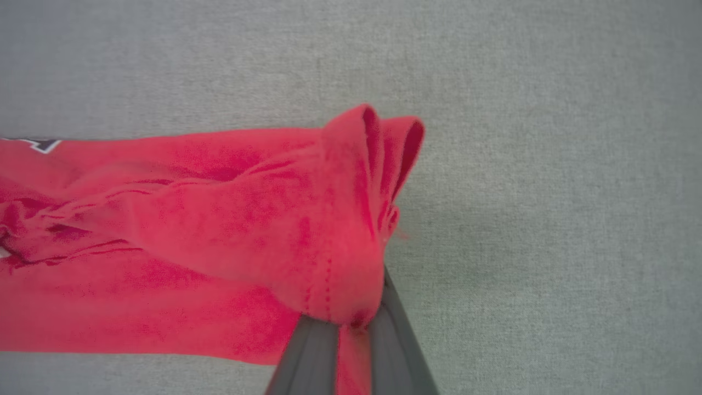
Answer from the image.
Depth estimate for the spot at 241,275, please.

138mm

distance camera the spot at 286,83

173mm

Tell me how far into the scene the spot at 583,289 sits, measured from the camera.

150mm

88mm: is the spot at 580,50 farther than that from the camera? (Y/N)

Y

